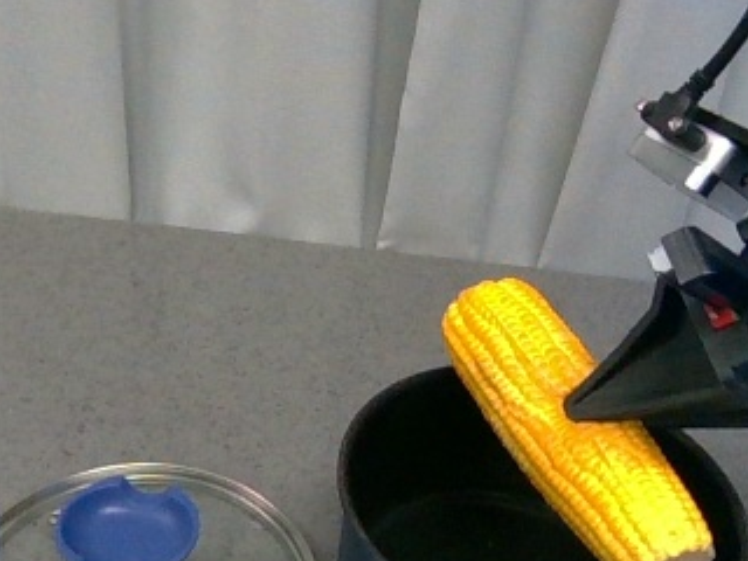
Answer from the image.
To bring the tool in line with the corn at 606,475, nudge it right.
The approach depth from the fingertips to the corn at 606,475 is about 19.0 centimeters.
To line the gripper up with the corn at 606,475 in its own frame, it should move 10.5 centimeters right and 14.5 centimeters down.
